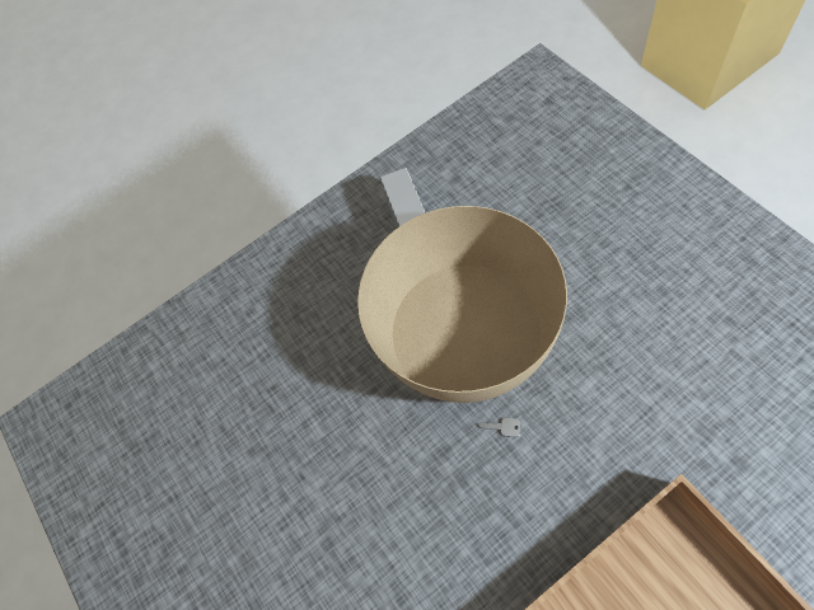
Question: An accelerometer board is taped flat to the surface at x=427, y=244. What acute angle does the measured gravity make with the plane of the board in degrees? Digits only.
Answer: 13

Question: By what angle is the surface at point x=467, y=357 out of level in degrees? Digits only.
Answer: 0

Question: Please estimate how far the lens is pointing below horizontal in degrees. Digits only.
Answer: 63

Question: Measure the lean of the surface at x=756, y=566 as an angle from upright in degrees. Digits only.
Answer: 3

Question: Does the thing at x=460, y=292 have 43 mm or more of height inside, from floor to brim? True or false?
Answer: True

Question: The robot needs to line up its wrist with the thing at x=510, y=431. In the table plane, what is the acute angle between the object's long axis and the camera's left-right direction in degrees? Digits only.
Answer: 7

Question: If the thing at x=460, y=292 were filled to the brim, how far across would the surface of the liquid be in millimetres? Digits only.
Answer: 202

